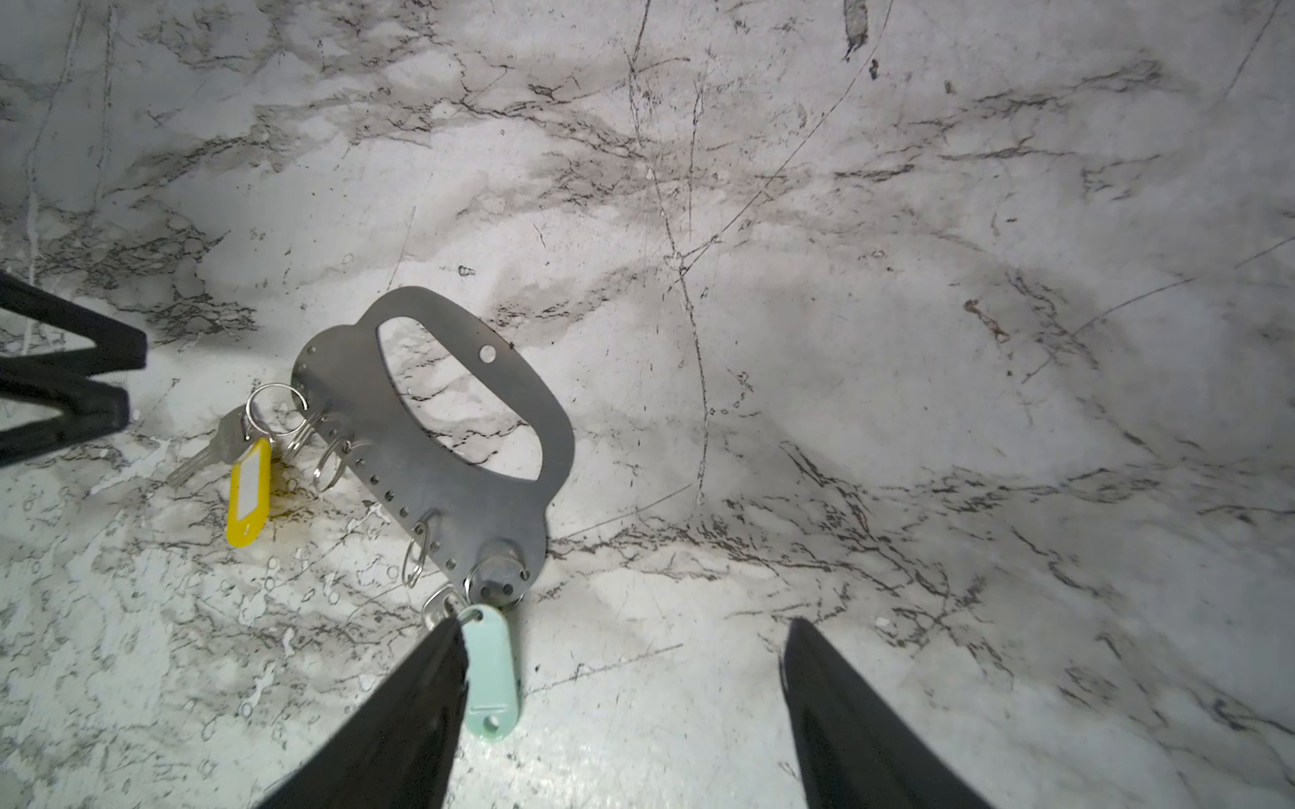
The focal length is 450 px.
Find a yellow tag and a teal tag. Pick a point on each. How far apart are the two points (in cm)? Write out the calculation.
Yellow tag: at (249, 489), depth ≈ 19.8 cm
Teal tag: at (490, 673), depth ≈ 17.5 cm
Gap in the image plane ≈ 12.8 cm
Depth gap = 19.8 − 17.5 = 2.3 cm
Total distance = √(gap in the image plane² + depth gap²) = √(12.8² + 2.3²) = 13.0 cm
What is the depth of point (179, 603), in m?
0.205
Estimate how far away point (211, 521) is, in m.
0.210
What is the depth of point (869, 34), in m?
0.198
